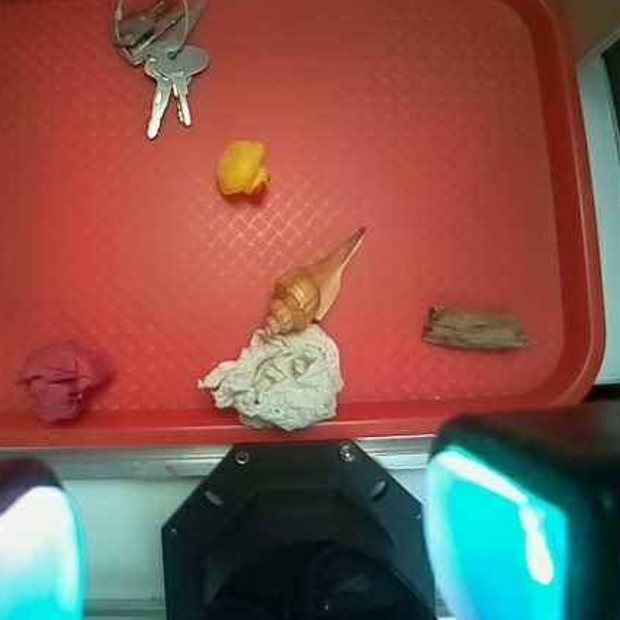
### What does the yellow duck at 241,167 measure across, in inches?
1.1

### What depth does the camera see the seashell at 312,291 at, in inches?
10.4

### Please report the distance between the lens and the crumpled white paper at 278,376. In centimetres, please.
24.6

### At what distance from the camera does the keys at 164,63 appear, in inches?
11.3

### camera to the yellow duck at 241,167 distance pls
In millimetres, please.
268

